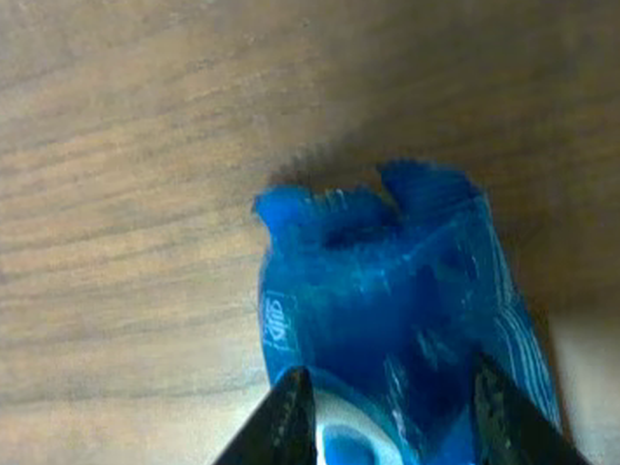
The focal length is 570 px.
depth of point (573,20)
about 102 mm

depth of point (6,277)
about 146 mm

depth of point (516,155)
about 109 mm

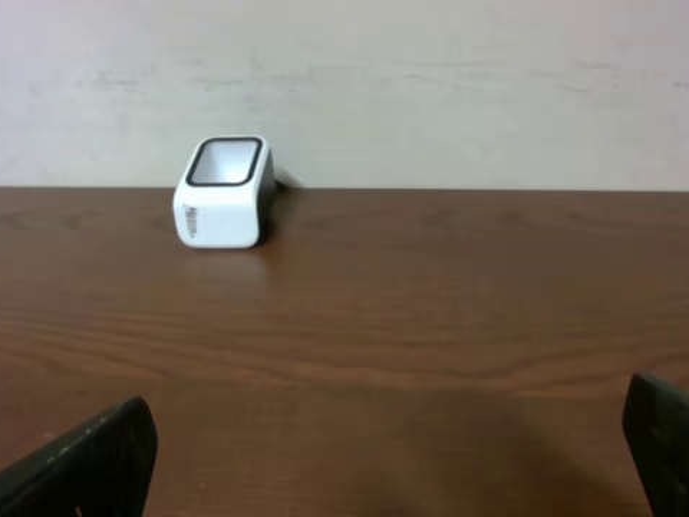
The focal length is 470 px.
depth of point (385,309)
about 401 mm

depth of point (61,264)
about 497 mm

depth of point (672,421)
about 77 mm

